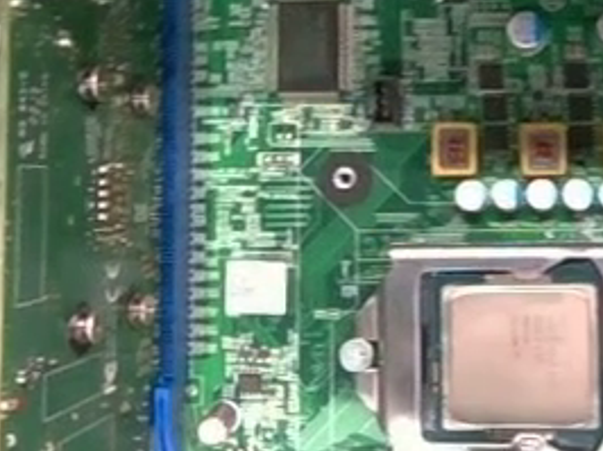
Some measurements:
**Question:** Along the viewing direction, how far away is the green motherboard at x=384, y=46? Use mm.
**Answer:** Depth: 195 mm.

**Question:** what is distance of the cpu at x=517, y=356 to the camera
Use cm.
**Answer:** That's 18.5 cm.

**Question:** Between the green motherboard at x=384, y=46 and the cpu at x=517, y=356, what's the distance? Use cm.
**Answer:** Around 7.3 cm, point to point.

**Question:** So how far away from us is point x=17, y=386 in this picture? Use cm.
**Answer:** Somewhere near 13.9 cm.

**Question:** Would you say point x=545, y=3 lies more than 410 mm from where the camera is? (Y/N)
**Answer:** N

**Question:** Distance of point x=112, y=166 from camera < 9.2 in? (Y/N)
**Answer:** Y

